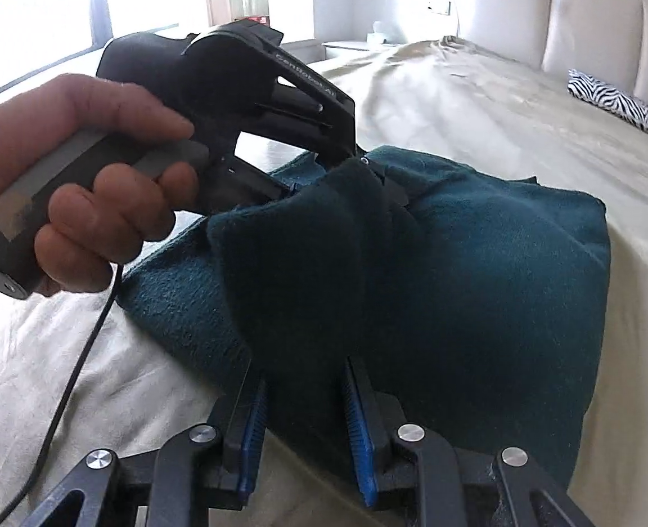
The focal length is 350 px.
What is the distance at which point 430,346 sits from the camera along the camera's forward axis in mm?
154

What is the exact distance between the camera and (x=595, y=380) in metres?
0.134

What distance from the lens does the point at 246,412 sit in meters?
0.087

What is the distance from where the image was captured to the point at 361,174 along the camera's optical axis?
14.9cm

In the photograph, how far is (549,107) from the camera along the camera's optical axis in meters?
0.696

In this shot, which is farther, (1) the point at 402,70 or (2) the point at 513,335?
(1) the point at 402,70

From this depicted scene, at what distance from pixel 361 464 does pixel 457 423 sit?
0.075m

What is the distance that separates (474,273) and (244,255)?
12.9cm

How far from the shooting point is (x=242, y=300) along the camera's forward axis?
0.353 ft

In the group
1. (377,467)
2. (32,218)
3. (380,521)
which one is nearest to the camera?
(377,467)

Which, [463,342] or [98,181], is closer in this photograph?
[98,181]

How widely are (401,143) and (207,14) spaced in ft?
7.740

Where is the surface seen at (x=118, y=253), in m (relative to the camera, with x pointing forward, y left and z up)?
(0.116, 0.077, 0.004)

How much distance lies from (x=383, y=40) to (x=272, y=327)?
2.099 meters

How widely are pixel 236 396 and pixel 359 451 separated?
0.039 meters

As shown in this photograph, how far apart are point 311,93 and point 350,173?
42mm

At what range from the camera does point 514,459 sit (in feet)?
0.209

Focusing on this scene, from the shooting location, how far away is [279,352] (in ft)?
0.375

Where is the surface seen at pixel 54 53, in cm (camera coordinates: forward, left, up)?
(144.5, 172.5, 141.2)

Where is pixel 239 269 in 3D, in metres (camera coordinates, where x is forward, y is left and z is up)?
(0.105, 0.026, -0.002)

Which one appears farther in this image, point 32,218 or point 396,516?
point 396,516

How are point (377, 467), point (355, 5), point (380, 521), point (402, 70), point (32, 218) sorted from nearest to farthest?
point (377, 467) → point (32, 218) → point (380, 521) → point (402, 70) → point (355, 5)

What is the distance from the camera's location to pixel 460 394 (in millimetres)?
139
